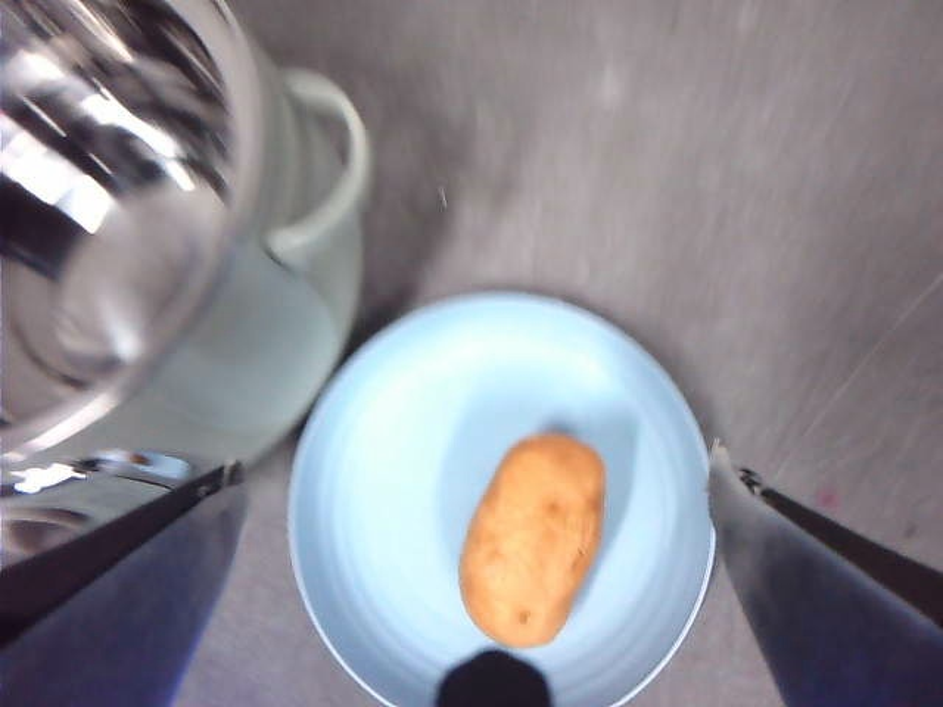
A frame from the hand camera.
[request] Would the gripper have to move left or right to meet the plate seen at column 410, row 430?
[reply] left
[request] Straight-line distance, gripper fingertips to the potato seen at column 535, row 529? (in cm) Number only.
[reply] 15.1
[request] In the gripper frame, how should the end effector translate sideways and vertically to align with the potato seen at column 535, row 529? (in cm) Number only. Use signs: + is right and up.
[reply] [2.2, -9.6]
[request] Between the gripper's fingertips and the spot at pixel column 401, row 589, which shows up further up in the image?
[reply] the gripper's fingertips
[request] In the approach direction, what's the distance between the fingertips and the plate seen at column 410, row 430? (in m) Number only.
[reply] 0.193
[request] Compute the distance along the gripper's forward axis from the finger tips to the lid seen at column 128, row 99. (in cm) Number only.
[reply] 24.7
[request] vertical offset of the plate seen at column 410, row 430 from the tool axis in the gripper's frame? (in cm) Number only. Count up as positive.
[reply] -9.2
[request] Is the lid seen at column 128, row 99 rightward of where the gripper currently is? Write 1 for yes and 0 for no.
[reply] 0
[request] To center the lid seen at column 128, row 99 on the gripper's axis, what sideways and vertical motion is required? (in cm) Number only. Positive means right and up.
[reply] [-17.9, 6.9]
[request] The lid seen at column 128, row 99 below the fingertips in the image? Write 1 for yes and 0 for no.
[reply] 0
